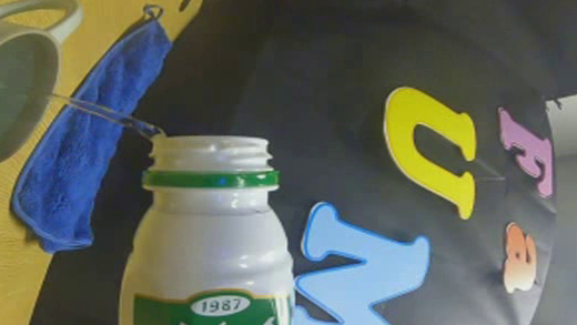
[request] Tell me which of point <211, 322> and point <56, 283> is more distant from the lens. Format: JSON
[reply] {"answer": "point <56, 283>"}
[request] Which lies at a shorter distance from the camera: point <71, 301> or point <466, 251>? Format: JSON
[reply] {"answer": "point <71, 301>"}
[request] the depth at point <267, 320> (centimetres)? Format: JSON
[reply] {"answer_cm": 9.1}
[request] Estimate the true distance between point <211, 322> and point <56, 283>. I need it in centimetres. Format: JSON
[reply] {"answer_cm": 45.6}
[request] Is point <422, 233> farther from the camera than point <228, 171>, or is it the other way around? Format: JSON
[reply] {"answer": "point <422, 233>"}
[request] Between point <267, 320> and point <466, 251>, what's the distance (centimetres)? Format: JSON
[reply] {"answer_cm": 70.7}
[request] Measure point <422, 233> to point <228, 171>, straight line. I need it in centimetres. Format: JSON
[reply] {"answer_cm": 61.2}
